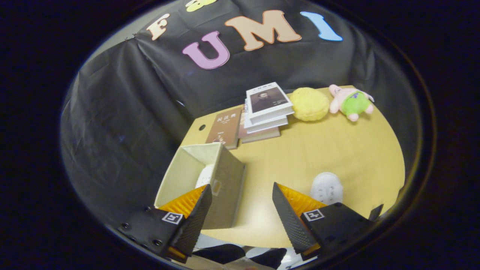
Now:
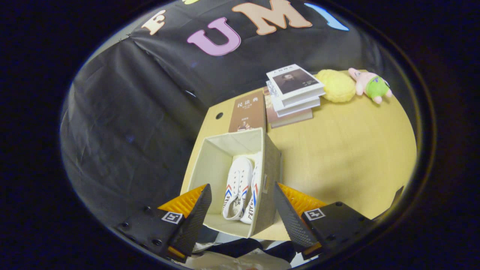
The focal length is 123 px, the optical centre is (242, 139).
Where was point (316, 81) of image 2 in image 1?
[286, 101]
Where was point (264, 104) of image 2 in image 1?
[239, 120]
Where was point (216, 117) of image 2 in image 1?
[199, 129]
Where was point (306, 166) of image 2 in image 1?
[265, 179]
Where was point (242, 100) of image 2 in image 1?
[222, 115]
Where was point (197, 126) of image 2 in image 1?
[182, 135]
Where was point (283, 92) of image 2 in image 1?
[253, 111]
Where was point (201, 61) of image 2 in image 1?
[193, 73]
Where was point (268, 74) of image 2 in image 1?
[248, 92]
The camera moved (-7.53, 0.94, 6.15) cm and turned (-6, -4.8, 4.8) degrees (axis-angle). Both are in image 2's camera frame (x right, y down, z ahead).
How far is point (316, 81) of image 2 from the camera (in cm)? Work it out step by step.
In image 1: (286, 101)
Lens distortion: too large to triangulate
Depth ≈ 33.2 cm
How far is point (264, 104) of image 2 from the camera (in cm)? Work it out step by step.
In image 1: (239, 120)
Lens distortion: too large to triangulate
Depth ≈ 52.4 cm
